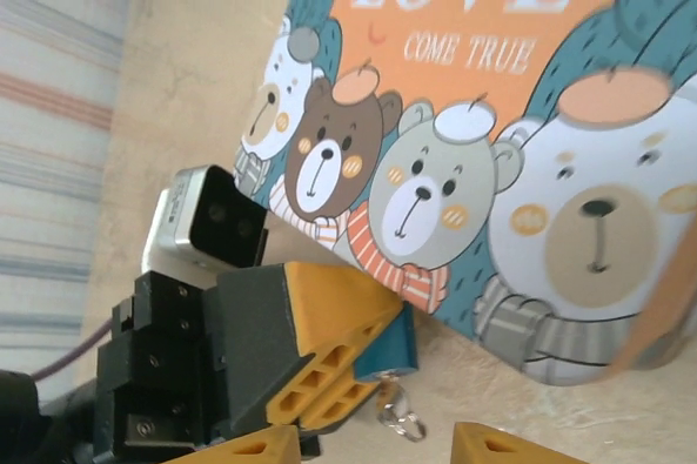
1. From the viewpoint of the camera, is the padlock to the right or left of the tin at [529, 200]?
Left.
2. If the robot picked up the tin at [529, 200] and carried it over to the padlock, would it move up or down in the image?
Down.
3. Camera-relative depth: does the tin at [529, 200] move closer or farther to get to the padlock?
Farther.
